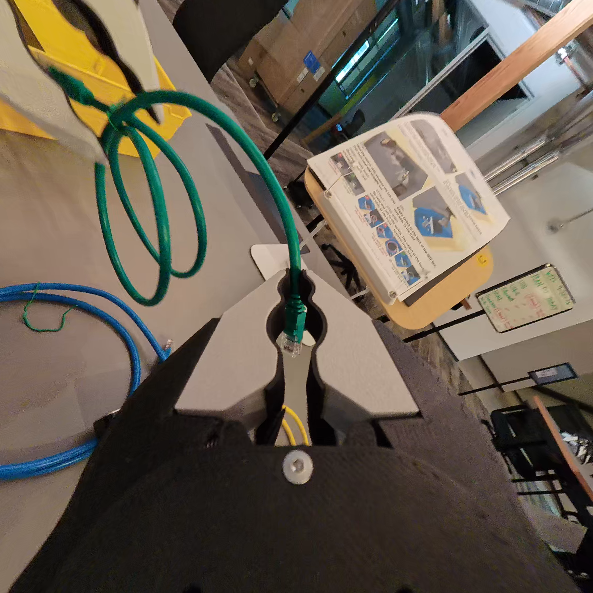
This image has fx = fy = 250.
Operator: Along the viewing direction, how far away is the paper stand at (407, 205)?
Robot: It's about 0.44 m away.
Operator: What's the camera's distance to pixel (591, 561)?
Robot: Maybe 1.95 m.
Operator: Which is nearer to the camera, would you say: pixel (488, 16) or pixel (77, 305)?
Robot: Pixel (77, 305) is closer.
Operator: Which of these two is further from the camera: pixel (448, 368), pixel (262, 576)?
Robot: Pixel (448, 368) is further away.
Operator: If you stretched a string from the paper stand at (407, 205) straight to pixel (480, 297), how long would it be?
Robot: Somewhere around 1.14 m.
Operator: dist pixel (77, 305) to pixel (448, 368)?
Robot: Straight line: 4.61 m.
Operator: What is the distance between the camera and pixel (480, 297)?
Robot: It's about 1.28 m away.
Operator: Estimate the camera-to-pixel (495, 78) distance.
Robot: Somewhere near 1.98 m.
